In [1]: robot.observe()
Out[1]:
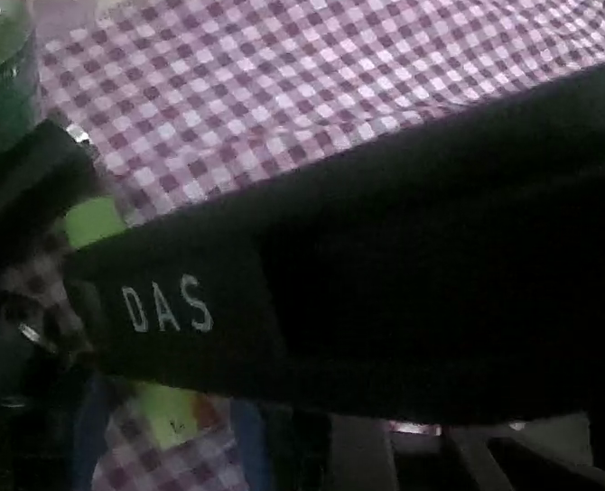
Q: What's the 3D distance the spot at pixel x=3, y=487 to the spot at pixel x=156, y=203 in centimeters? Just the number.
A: 9.6
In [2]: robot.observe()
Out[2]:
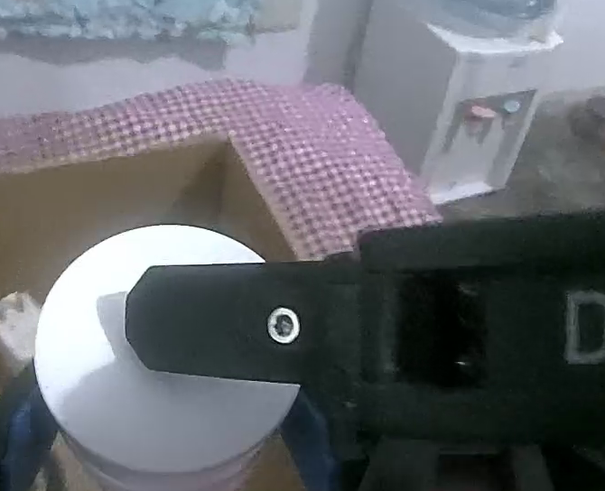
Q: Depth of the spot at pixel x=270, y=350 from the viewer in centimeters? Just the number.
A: 8.4
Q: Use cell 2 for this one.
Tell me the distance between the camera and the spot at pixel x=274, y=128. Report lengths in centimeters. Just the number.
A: 54.2
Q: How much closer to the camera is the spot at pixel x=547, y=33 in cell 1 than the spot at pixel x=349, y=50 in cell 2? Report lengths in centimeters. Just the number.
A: 96.2
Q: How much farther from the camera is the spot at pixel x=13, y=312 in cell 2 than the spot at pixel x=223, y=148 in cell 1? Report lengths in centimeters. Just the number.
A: 16.2
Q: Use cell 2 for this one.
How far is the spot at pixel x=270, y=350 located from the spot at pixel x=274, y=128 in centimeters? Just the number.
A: 47.1
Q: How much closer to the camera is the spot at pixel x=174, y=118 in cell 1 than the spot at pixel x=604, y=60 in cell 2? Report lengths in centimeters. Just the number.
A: 140.2
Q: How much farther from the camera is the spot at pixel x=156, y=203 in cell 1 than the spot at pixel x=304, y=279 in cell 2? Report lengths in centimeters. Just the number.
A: 8.2
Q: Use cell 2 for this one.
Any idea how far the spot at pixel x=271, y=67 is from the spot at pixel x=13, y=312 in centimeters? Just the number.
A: 89.4
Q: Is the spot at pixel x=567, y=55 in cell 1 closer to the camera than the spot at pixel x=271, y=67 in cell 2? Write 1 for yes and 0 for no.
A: 1
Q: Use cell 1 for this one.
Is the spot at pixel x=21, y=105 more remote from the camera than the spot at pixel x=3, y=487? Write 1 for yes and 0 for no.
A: 1
